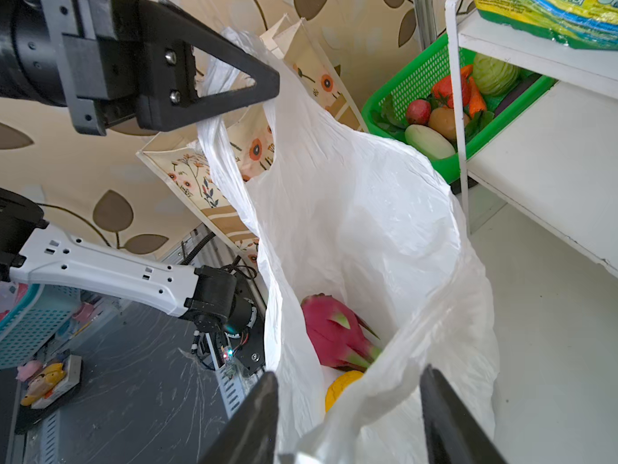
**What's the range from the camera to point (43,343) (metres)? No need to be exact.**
roughly 0.84 m

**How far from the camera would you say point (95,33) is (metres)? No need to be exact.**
roughly 0.16 m

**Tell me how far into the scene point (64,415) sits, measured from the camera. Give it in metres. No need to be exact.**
roughly 0.71 m

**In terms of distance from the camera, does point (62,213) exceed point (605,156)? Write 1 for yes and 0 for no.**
1

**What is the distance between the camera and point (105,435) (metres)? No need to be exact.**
roughly 0.64 m

